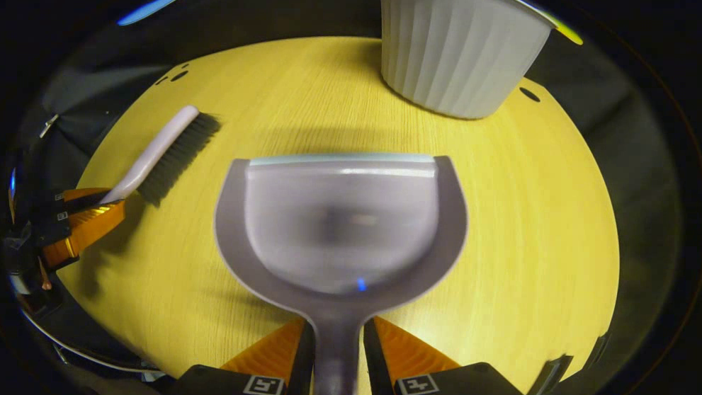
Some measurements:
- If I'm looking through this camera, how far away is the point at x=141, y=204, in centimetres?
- 20.3 centimetres
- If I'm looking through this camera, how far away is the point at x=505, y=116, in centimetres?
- 28.1 centimetres
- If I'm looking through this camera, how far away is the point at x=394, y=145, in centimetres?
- 24.3 centimetres
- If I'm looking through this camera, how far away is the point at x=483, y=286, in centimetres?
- 17.4 centimetres
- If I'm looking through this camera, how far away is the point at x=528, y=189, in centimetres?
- 22.4 centimetres
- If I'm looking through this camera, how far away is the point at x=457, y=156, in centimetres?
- 24.0 centimetres
